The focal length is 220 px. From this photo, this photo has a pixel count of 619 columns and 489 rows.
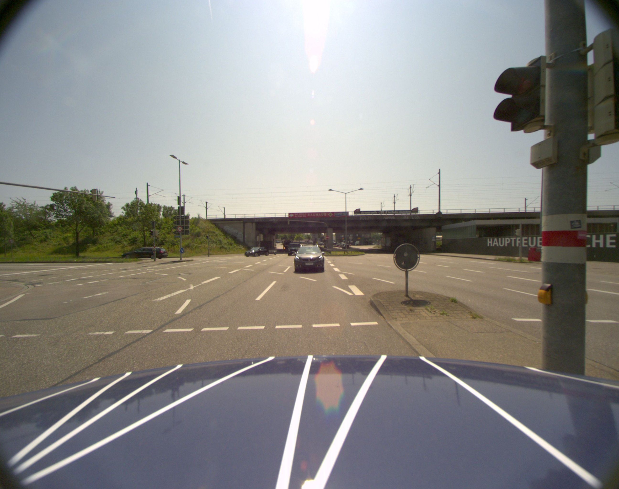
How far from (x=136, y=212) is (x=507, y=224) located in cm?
5288

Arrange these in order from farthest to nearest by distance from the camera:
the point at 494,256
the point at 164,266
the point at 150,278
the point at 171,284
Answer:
1. the point at 494,256
2. the point at 164,266
3. the point at 150,278
4. the point at 171,284

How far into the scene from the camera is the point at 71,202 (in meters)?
30.1

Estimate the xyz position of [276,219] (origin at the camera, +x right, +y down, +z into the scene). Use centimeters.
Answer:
(-702, -569, 4434)

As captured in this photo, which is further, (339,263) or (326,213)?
(326,213)

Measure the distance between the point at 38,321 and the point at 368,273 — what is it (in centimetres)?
1188

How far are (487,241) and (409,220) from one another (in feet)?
49.7

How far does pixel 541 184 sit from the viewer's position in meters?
2.02

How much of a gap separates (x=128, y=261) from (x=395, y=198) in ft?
193

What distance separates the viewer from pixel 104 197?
16787 millimetres

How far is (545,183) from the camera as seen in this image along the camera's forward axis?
2.02 m

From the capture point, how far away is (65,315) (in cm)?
585

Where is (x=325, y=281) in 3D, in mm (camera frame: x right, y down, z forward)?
(663, 1539, 9743)

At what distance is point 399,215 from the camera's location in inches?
1631

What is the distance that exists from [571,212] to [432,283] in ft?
165

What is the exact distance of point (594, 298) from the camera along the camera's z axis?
6721mm

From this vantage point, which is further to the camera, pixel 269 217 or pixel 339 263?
pixel 269 217

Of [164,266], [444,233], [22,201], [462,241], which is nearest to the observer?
[164,266]

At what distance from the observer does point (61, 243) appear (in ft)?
136

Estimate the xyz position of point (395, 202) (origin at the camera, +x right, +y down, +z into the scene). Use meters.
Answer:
(23.49, -12.35, 60.52)

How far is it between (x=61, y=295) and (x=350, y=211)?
3923 cm

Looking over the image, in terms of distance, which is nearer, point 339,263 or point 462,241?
point 339,263

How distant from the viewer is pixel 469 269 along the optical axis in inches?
567
